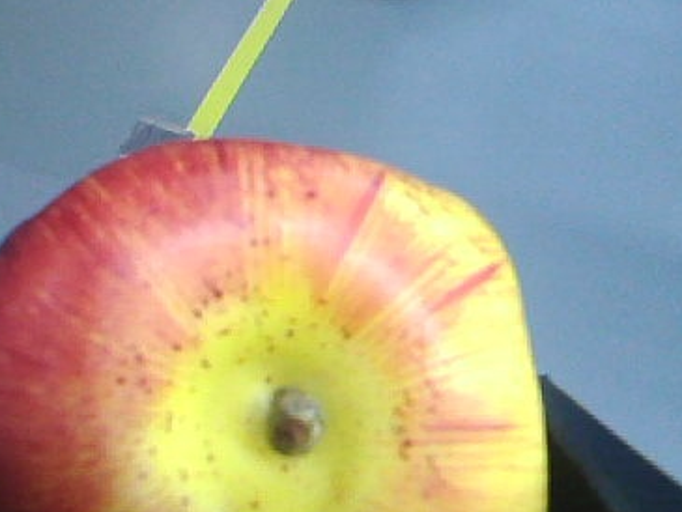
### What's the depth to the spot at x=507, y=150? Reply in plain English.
Looks like 1.79 m.

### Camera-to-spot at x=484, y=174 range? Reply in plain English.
It's 1.75 m away.

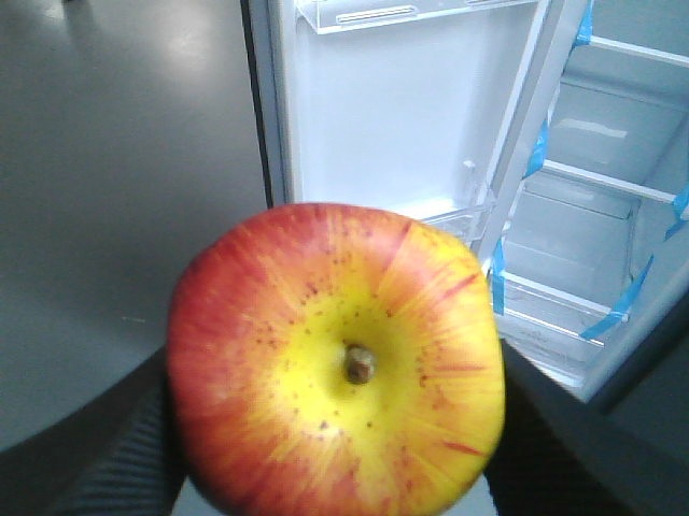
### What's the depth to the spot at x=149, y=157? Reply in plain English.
Looks like 1.98 m.

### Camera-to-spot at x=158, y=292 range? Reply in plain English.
It's 1.59 m away.

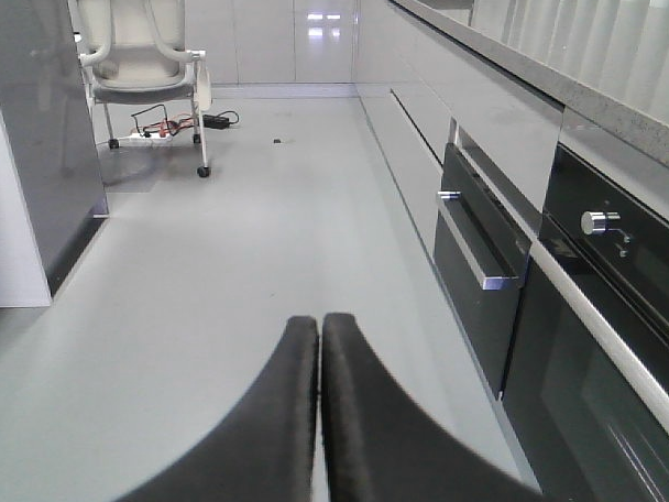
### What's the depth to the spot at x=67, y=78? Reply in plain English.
Looks like 1.80 m.

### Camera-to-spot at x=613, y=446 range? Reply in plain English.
It's 0.74 m away.

